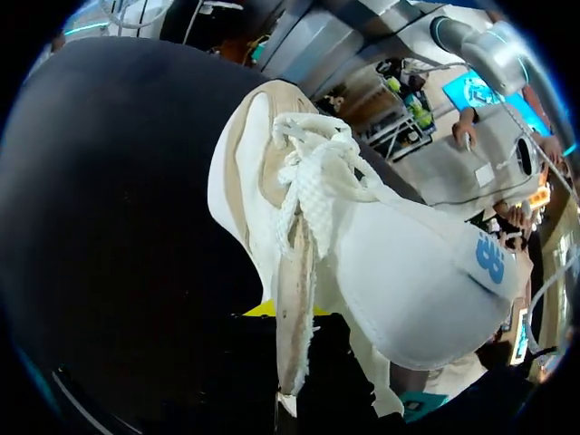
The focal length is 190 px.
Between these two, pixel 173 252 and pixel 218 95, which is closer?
pixel 173 252

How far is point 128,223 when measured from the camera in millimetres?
148

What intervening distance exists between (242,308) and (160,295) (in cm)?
8.8

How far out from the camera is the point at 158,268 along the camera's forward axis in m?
0.15

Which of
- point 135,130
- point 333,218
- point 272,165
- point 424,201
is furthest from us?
point 424,201

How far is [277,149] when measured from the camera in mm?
103

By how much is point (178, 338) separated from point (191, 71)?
1.327 ft

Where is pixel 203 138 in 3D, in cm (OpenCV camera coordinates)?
(-11.2, -11.1, 21.8)

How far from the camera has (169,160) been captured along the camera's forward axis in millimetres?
187

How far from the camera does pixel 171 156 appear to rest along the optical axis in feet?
0.62

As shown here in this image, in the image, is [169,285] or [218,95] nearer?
[169,285]

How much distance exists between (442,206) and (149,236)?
88.7cm

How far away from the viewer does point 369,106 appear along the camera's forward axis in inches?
61.67

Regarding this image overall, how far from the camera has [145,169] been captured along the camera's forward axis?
0.17 metres

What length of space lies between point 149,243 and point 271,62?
2.389ft

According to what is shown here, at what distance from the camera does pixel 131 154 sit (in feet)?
0.53

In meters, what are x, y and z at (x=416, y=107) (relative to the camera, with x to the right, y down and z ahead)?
(1.242, -1.109, 1.295)
